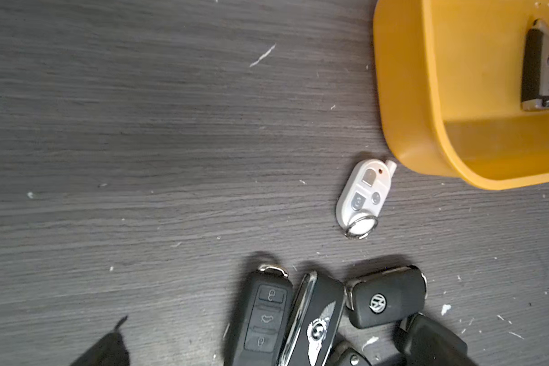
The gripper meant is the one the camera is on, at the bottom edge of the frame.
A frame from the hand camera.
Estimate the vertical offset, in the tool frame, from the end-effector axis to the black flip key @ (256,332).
down 3.0 in
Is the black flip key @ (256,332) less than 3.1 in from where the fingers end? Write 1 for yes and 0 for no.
0
